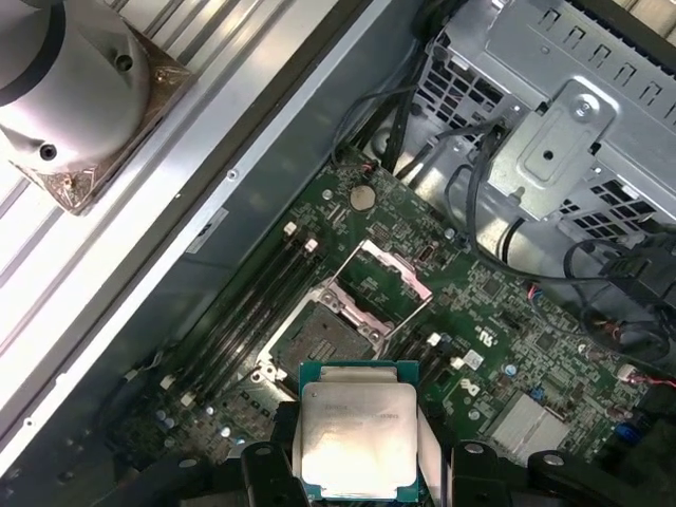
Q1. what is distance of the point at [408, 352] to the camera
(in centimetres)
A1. About 32.0 cm

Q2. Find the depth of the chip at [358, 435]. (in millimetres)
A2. About 153 mm

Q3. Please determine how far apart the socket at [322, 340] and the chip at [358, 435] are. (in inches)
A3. About 6.7 in

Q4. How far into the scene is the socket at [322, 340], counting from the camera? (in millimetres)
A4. About 323 mm

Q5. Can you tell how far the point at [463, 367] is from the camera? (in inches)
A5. About 12.7 in

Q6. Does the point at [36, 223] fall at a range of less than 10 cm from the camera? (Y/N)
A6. N

